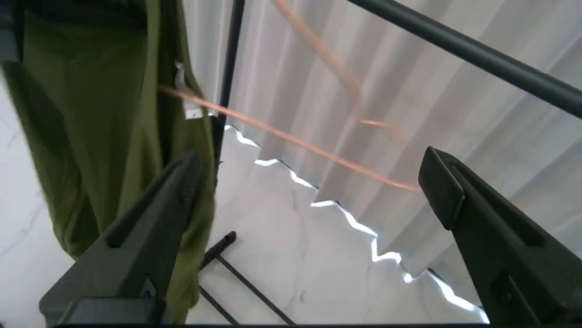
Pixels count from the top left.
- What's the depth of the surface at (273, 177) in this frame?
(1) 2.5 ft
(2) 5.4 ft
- (2) 5.4 ft
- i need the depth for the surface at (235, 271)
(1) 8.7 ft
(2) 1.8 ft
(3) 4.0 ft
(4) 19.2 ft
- (3) 4.0 ft
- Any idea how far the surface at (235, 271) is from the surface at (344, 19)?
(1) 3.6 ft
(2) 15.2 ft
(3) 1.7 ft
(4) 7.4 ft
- (1) 3.6 ft
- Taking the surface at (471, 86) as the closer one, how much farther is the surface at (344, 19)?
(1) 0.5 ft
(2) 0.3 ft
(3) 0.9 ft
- (1) 0.5 ft
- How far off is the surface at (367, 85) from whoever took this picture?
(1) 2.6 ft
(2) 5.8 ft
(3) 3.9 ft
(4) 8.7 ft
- (3) 3.9 ft
